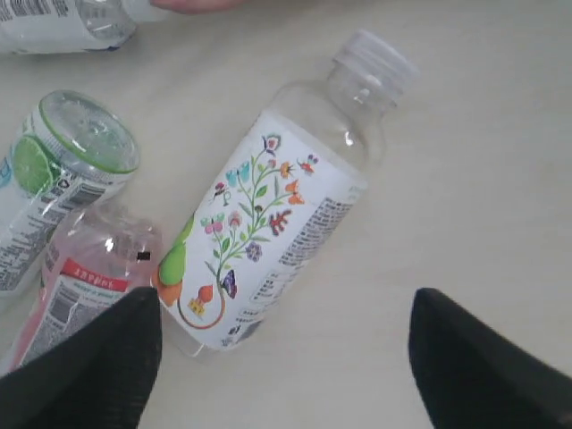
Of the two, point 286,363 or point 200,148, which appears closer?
point 286,363

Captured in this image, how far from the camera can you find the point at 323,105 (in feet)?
0.700

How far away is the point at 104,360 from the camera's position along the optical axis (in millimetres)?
85

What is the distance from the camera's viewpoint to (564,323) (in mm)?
212

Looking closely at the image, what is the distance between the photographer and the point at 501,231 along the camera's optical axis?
22.3cm

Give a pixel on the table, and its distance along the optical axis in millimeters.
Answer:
(501, 178), 224 millimeters

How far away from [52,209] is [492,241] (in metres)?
0.256

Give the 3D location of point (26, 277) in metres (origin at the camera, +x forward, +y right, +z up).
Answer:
(0.319, -0.185, -0.058)

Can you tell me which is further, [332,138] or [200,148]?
[200,148]

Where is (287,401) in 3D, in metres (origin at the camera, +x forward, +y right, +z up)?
(0.265, 0.002, -0.122)

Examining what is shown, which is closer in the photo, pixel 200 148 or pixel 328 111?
pixel 328 111

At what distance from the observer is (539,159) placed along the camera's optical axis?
0.218 m

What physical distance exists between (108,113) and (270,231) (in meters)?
0.172

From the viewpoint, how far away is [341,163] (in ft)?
0.666

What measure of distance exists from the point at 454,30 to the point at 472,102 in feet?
0.129

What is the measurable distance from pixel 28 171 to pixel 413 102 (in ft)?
0.742

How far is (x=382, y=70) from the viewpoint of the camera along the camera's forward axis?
21.1 centimetres

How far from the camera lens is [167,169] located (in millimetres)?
304

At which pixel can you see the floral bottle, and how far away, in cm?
[268,215], 20.7 cm
